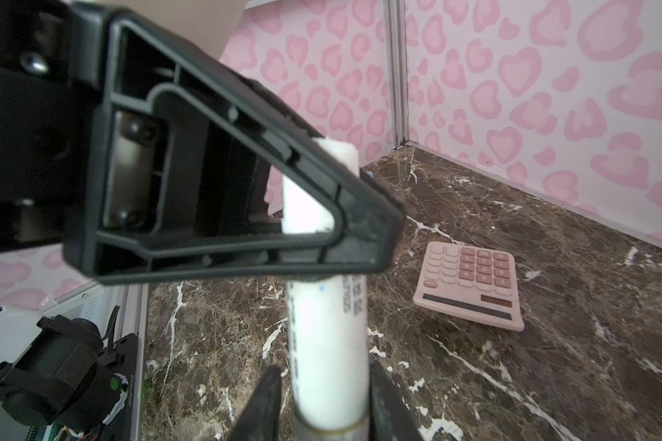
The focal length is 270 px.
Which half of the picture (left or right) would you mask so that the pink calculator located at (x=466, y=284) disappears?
right
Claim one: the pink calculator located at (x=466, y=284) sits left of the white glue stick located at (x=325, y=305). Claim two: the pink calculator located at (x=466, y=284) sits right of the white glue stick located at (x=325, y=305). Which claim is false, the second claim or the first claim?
the first claim
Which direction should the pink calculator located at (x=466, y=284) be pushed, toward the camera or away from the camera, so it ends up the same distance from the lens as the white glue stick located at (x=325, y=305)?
toward the camera
